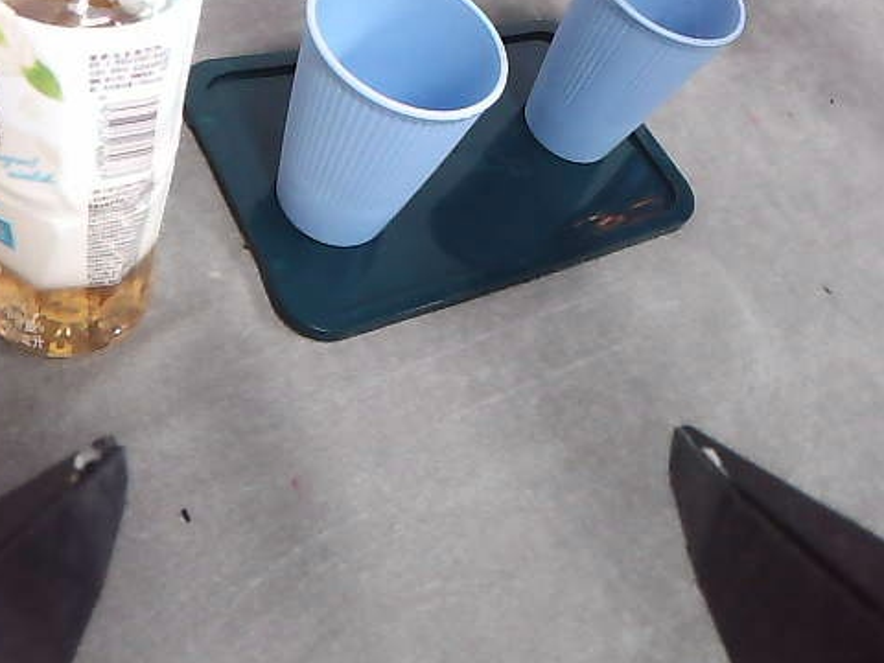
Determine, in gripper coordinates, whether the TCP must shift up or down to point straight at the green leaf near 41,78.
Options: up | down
up
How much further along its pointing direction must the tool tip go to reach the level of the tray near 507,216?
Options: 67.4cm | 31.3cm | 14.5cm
31.3cm
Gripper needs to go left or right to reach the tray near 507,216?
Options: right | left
right
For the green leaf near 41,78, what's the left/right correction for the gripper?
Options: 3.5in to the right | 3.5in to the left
3.5in to the left
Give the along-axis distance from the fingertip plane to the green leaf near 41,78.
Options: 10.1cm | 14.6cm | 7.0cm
10.1cm
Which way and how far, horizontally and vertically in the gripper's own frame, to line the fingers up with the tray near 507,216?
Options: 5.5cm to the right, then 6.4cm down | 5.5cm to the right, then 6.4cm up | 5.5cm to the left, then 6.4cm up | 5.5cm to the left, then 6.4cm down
5.5cm to the right, then 6.4cm down
